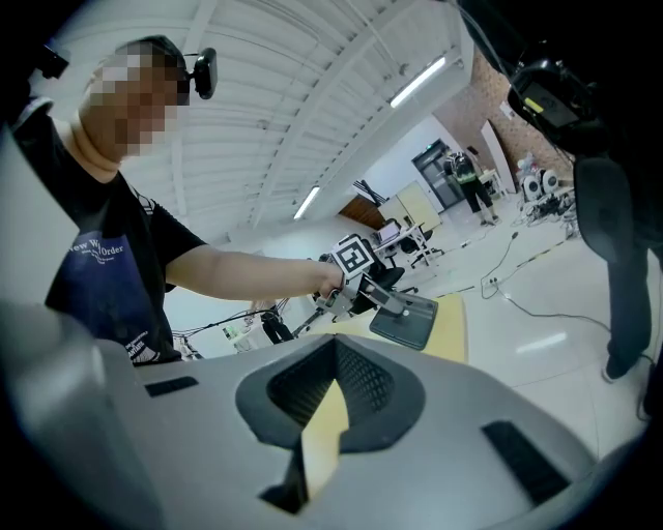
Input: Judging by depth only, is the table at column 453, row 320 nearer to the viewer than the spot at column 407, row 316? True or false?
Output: True.
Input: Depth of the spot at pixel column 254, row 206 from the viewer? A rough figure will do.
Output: 315 cm.
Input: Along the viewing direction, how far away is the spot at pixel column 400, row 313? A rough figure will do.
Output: 32 cm.
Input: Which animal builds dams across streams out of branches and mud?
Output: The beaver
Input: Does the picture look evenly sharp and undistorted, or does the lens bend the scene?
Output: The scene is bent by a wide fisheye lens, with dark corners around the edges.
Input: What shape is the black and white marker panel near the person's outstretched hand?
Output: Roughly square
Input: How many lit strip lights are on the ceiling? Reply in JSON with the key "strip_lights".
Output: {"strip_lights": 2}
